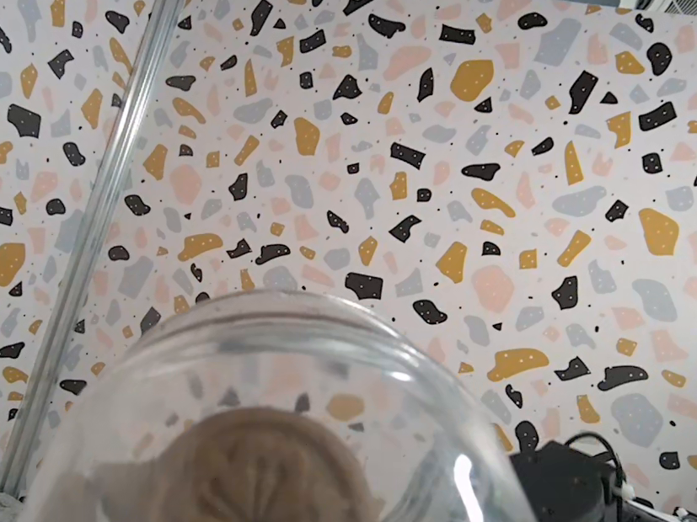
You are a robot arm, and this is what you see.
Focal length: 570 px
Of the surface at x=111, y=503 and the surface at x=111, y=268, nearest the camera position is the surface at x=111, y=503.
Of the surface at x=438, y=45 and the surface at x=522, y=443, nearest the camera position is the surface at x=522, y=443.
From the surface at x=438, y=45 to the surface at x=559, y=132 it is 21cm.
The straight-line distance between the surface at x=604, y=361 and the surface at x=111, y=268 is 73cm.
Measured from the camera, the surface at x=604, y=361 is 74cm away.
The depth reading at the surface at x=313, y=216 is 85cm.
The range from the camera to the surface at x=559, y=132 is 82cm.
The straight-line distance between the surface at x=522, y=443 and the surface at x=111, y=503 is 74cm.
